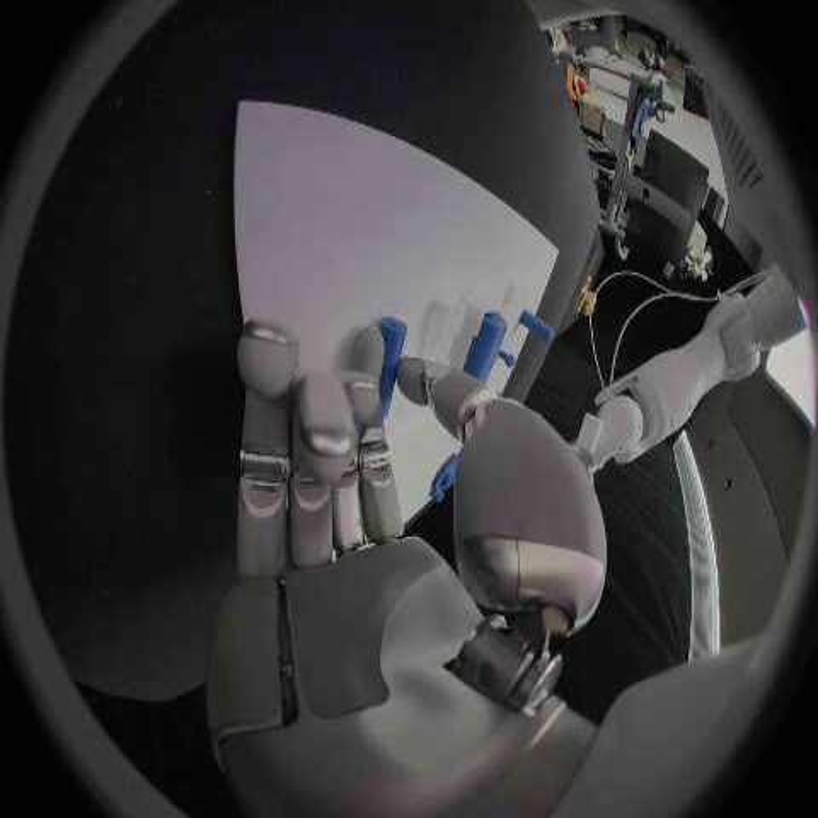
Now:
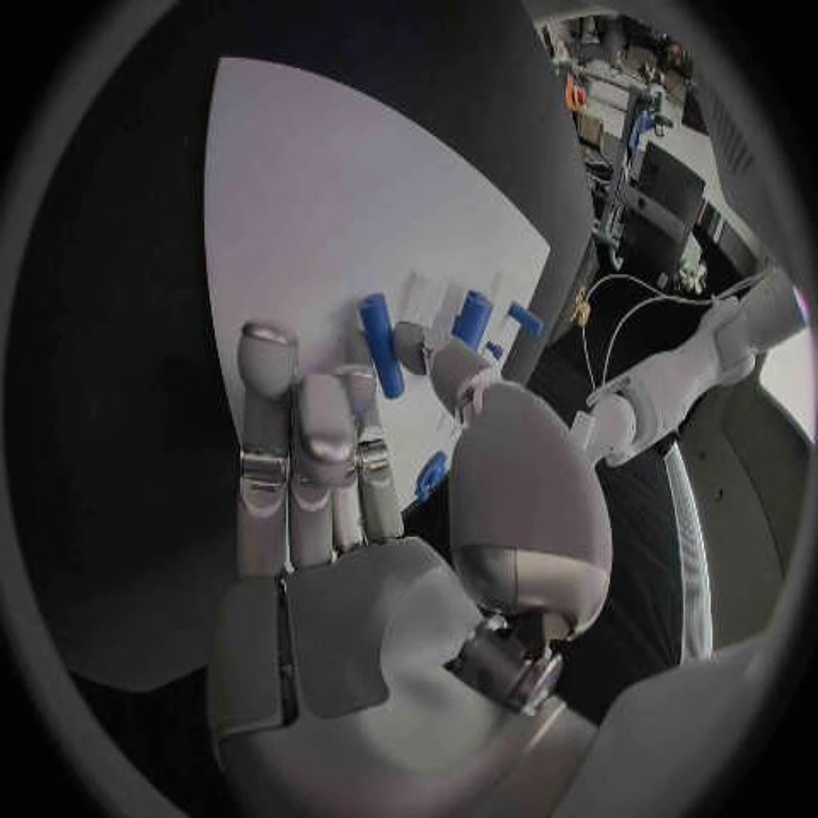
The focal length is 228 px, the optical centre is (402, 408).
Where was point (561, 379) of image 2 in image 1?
[569, 371]
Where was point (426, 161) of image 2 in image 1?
[444, 192]
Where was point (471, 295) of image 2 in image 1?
[487, 316]
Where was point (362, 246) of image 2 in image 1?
[385, 283]
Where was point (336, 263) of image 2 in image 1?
[361, 302]
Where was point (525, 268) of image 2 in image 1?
[534, 276]
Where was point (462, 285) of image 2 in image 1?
[479, 308]
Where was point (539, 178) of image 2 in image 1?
[547, 187]
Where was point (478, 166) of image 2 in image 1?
[490, 188]
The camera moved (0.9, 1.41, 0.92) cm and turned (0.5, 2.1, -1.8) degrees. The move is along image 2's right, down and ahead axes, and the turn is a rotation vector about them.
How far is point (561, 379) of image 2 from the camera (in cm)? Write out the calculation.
In image 1: (569, 371)
Lens distortion: too large to triangulate
Depth ≈ 211.6 cm
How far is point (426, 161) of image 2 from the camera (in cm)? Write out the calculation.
In image 1: (444, 192)
Lens distortion: too large to triangulate
Depth ≈ 9.8 cm
